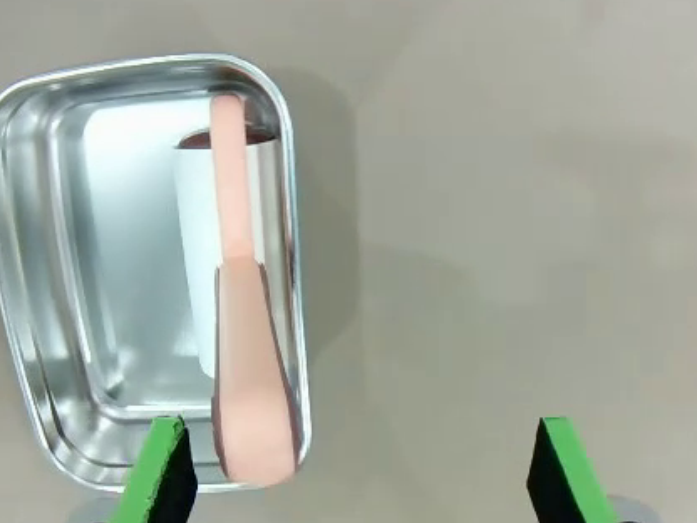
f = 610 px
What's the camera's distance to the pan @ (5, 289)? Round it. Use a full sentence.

Seen from the camera, the pan @ (5, 289) lies at a depth of 0.22 m.

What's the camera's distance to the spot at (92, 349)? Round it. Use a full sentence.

Seen from the camera, the spot at (92, 349) lies at a depth of 0.29 m.

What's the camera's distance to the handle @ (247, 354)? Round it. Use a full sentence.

Seen from the camera, the handle @ (247, 354) lies at a depth of 0.17 m.

